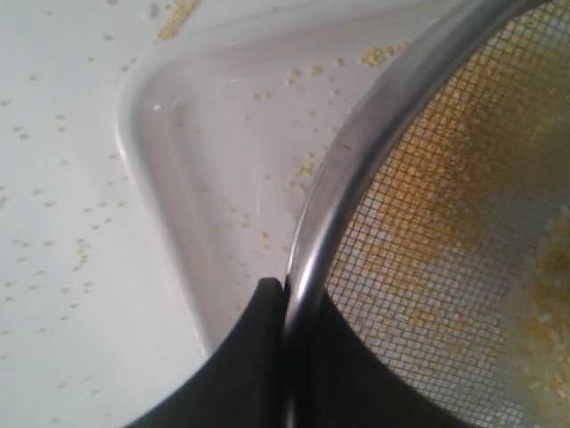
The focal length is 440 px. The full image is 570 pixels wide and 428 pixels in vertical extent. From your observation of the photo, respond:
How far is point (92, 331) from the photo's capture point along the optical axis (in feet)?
0.581

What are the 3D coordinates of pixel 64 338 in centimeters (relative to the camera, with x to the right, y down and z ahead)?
(-8.7, 5.7, 17.5)

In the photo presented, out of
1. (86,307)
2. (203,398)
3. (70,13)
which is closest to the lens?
(203,398)

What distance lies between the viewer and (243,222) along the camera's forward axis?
174 mm

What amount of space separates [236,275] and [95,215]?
0.193ft

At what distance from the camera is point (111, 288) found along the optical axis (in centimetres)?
17.4

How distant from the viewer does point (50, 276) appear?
0.168m

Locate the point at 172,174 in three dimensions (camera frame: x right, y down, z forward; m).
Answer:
(-0.041, -0.007, 0.162)

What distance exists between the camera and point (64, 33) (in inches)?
5.89

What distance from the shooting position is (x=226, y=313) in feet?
0.602

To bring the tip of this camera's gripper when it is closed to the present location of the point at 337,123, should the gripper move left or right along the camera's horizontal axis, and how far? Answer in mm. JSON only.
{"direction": "right", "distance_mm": 19}

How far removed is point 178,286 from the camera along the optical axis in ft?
0.563

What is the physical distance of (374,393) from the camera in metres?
0.067

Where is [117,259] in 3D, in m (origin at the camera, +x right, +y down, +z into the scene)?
(-0.065, 0.025, 0.172)

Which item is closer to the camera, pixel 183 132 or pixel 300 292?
pixel 300 292

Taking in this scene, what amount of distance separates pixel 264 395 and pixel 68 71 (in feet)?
0.437

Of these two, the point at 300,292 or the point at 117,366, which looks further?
the point at 117,366

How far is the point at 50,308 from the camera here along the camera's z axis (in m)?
0.171

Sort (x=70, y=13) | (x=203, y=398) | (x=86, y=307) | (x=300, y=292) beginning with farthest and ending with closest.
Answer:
(x=86, y=307), (x=70, y=13), (x=300, y=292), (x=203, y=398)

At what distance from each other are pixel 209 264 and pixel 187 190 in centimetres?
3.2

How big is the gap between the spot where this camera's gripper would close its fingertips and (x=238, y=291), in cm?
6.7

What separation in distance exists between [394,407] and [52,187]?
0.144 m

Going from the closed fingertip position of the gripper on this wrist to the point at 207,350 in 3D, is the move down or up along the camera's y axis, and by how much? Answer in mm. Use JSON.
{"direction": "down", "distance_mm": 33}

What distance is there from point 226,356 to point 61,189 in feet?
0.372

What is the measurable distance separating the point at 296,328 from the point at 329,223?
0.073ft

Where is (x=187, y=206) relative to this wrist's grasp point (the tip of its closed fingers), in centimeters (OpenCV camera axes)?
(-3.8, -2.7, 4.8)

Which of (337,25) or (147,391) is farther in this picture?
(147,391)
